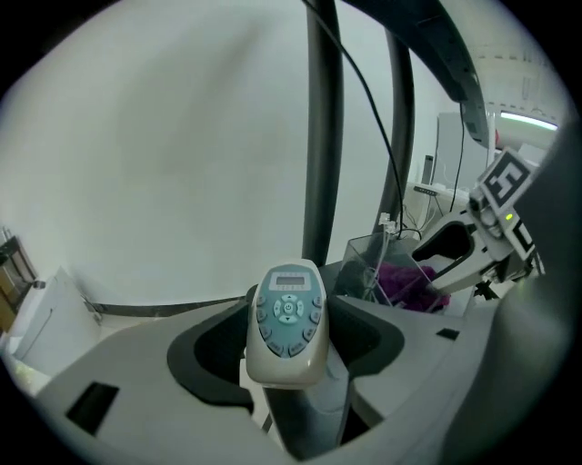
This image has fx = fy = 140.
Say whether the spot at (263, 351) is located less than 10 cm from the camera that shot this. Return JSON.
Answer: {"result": true}
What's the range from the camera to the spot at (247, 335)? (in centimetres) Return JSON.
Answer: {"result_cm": 7}
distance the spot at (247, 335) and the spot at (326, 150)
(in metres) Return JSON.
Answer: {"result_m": 0.22}
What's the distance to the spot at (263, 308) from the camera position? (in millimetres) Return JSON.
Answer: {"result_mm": 78}
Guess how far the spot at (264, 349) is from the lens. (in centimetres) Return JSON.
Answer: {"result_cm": 7}
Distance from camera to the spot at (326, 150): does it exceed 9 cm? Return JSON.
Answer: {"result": true}
